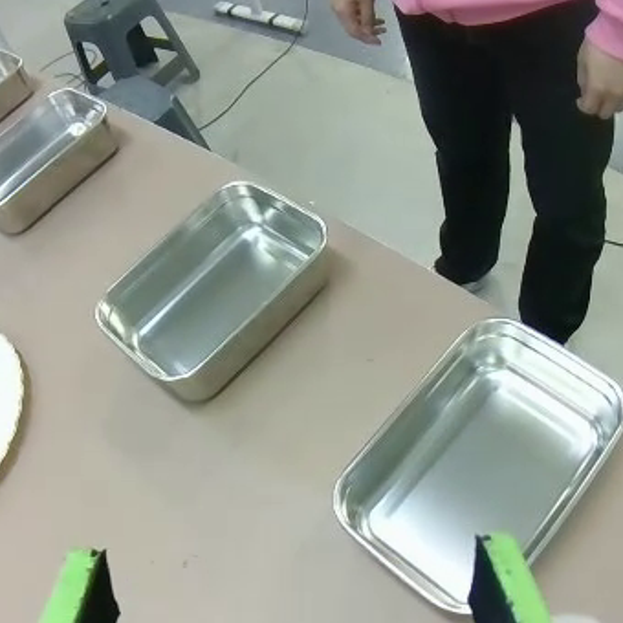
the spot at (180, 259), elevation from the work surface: 0.029 m
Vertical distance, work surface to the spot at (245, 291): 0.000 m
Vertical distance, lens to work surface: 0.445 m
